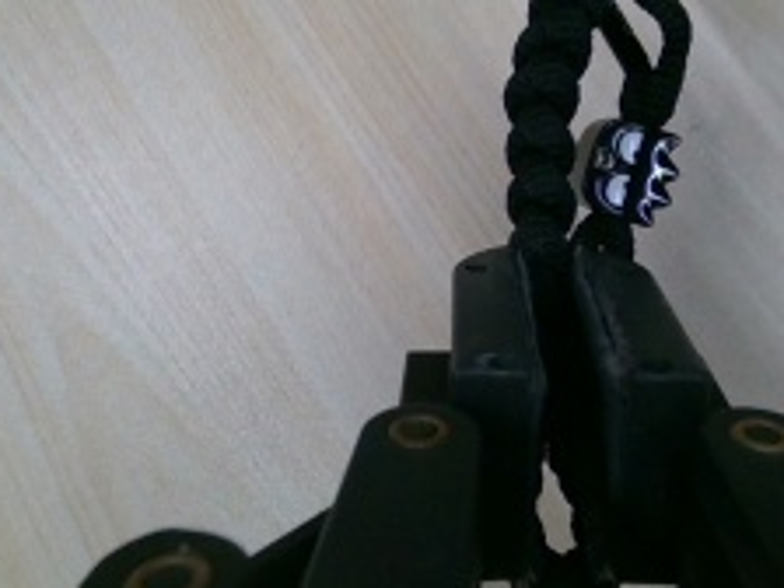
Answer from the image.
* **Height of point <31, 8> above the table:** 0.0 centimetres
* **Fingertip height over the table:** 4.0 centimetres
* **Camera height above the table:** 15.2 centimetres
